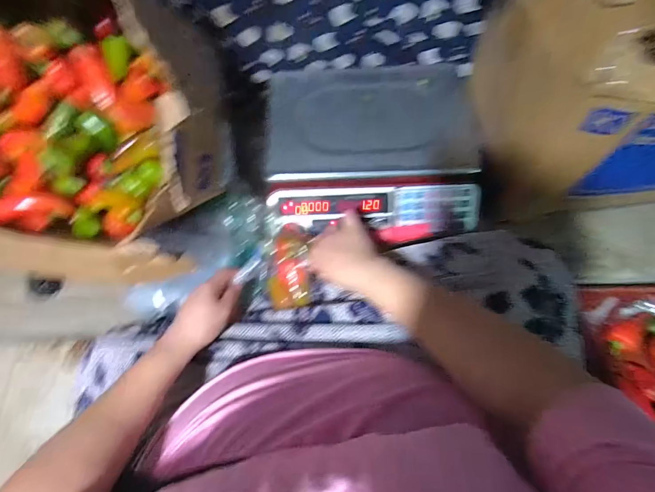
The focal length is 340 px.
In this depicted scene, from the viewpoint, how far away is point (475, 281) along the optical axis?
0.405m

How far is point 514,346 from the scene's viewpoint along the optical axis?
0.296 meters

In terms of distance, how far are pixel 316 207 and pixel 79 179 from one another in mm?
332

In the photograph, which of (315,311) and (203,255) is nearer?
(315,311)

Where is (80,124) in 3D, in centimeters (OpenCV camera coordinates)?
(-34.3, -16.9, 47.2)

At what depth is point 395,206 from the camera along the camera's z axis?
22.24 inches

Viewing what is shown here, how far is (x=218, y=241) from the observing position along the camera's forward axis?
587 mm

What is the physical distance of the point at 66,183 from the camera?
438 millimetres

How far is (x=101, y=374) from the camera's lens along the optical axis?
1.564 ft

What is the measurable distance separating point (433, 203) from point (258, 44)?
399mm

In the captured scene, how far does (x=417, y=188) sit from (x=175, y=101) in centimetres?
36.7

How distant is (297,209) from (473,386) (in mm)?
375

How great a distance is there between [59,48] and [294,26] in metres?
0.331

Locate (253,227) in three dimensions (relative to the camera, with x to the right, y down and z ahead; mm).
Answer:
(-121, -30, 556)

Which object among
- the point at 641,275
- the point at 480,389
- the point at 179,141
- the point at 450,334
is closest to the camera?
the point at 480,389

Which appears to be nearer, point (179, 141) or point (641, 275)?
point (179, 141)

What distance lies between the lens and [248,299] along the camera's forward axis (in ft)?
1.706

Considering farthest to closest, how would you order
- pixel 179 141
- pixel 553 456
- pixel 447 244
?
pixel 447 244 → pixel 179 141 → pixel 553 456

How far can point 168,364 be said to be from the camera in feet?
1.240

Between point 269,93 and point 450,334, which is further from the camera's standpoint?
point 269,93

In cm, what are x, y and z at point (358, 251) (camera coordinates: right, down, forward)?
(4.2, 0.7, 46.0)

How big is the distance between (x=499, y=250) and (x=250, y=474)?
35.5cm

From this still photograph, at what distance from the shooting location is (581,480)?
209 mm
